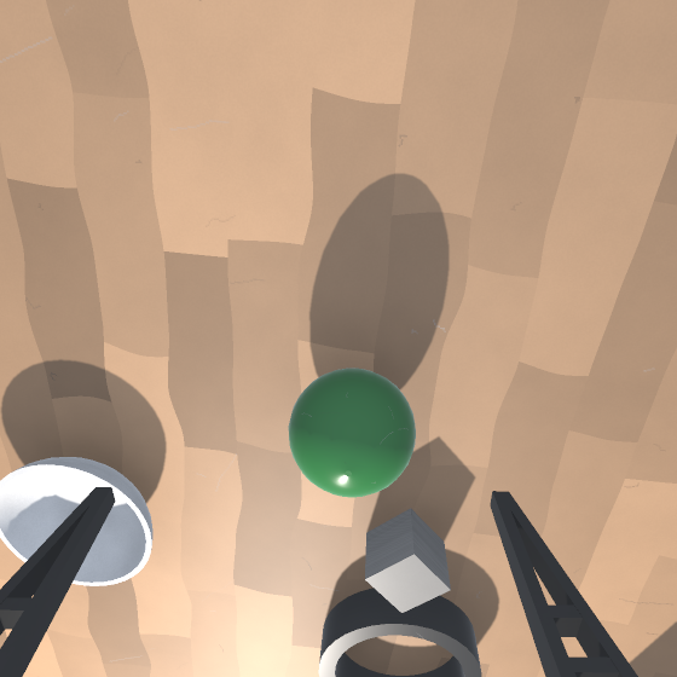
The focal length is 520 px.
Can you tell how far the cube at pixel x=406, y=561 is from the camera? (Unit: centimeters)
25.3 centimeters
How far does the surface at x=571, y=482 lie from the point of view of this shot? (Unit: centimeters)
26.3 centimeters
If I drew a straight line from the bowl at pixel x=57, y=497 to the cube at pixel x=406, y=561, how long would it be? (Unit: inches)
7.7 inches
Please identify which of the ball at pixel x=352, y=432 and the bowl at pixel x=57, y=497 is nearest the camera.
The ball
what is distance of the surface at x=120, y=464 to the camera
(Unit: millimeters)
281 millimeters
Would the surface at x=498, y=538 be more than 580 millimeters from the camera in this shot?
No
